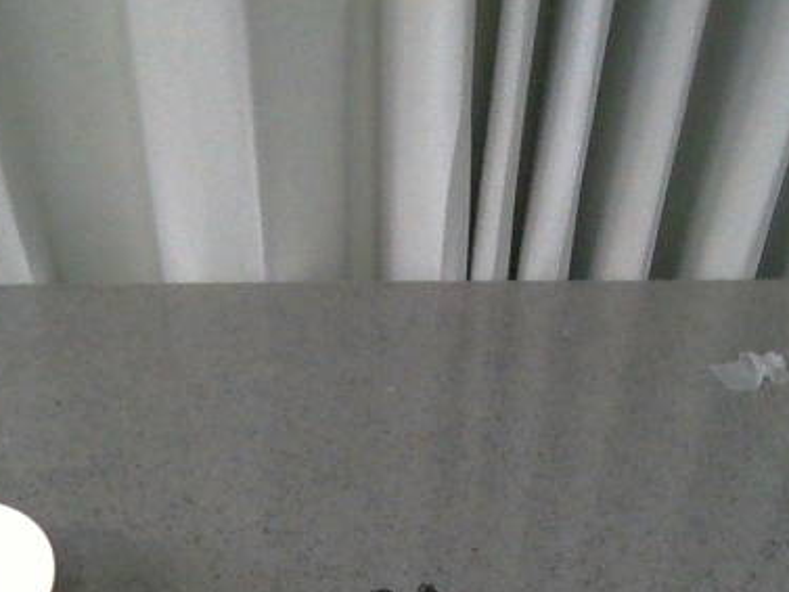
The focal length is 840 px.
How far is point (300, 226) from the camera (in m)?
0.672
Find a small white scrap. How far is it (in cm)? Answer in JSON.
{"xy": [744, 373], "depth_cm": 58.7}
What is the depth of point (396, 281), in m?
0.715
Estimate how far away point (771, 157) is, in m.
0.618
